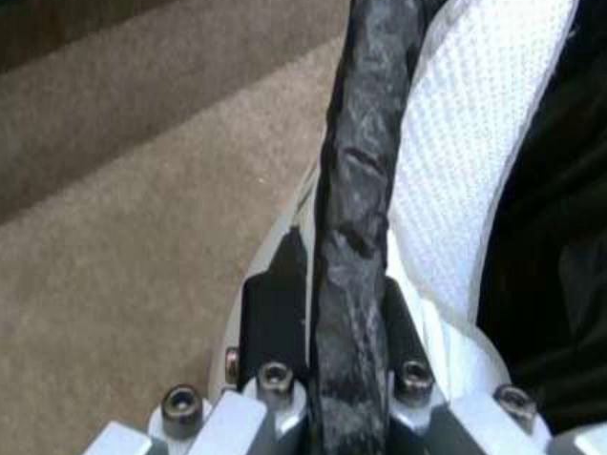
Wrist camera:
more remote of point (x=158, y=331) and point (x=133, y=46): point (x=133, y=46)
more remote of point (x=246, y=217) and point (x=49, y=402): point (x=246, y=217)
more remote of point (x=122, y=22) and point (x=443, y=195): point (x=122, y=22)
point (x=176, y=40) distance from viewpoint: 54 cm
